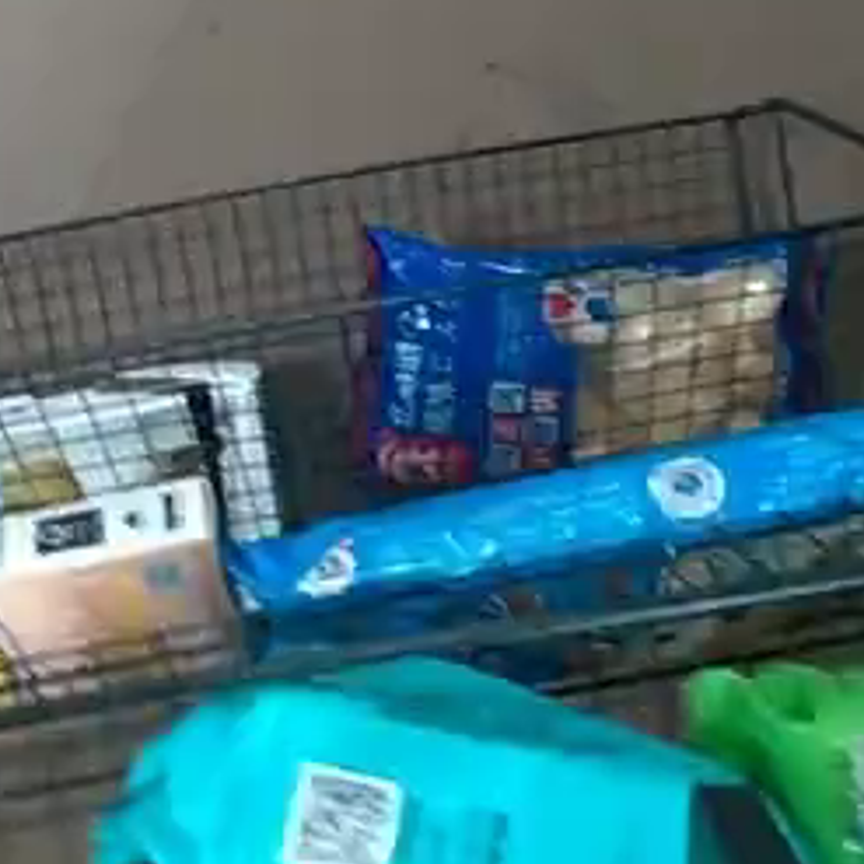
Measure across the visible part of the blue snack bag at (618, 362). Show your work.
Physical span ≈ 18.4 cm
Edge pixels: (367, 356), (814, 367)
Span in pixels = √((814 − 367)² + (367 − 356)²) = 447 px
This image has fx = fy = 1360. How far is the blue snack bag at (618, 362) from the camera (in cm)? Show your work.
Distance = focal length × physical span ÷ span in pixels = 1360 × 18.4 ÷ 447 = 56.0 cm
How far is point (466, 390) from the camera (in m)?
0.541
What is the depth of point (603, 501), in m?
0.401
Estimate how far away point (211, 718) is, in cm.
20.8
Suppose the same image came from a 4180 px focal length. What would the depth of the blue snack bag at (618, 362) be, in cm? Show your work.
Distance = focal length × physical span ÷ span in pixels = 4180 × 18.4 ÷ 447 = 172.1 cm
